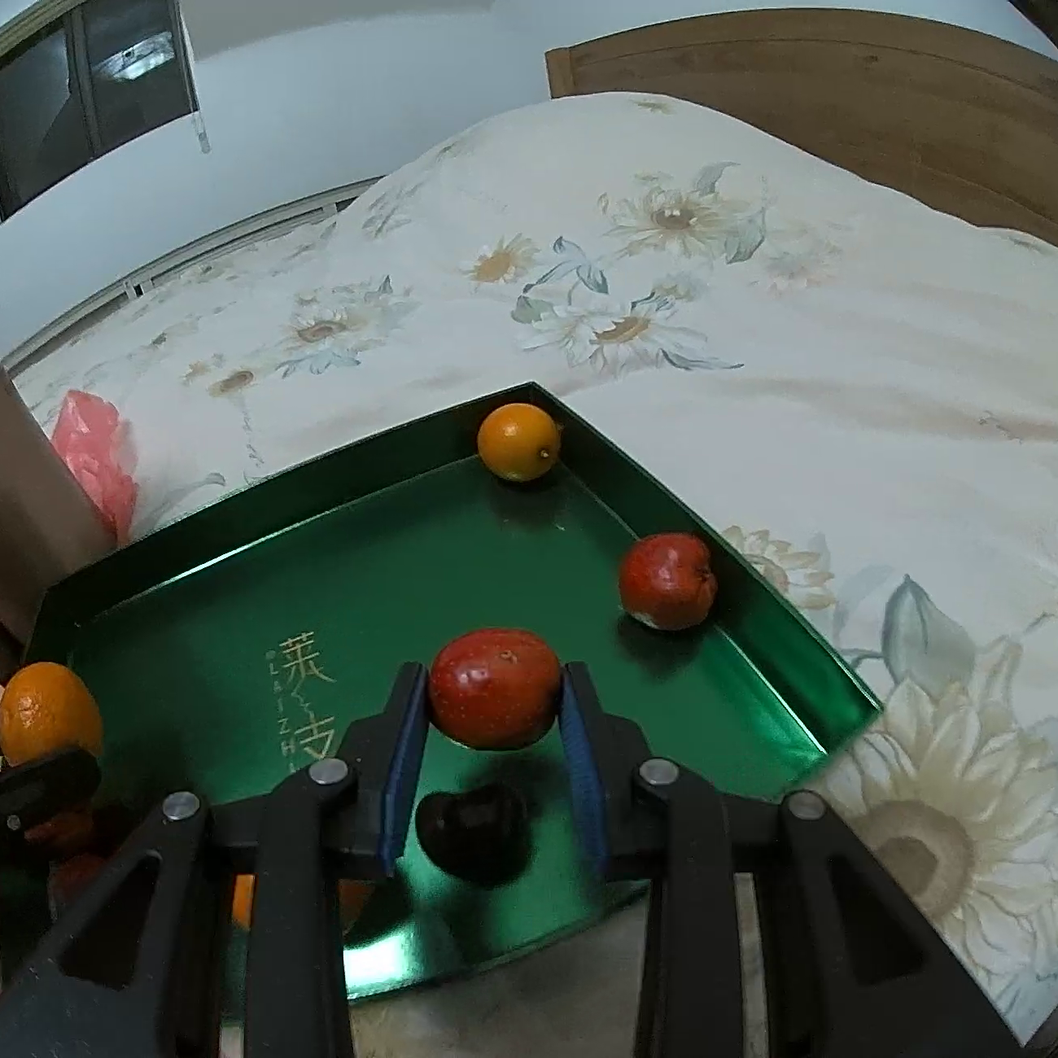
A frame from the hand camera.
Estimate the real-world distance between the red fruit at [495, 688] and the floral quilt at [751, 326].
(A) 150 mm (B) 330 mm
B

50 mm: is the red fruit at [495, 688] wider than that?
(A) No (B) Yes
A

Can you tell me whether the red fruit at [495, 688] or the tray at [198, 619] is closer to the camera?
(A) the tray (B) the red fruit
B

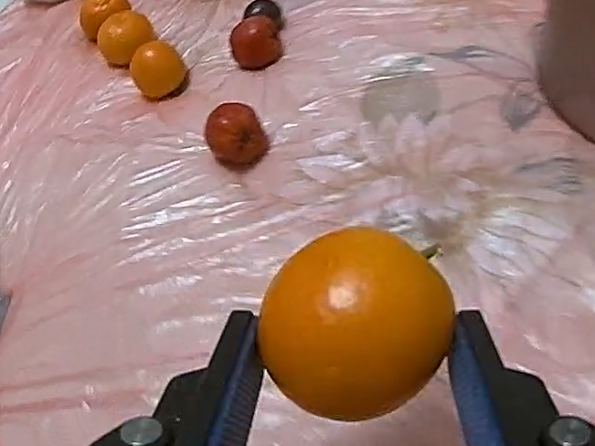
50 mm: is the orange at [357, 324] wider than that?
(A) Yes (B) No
B

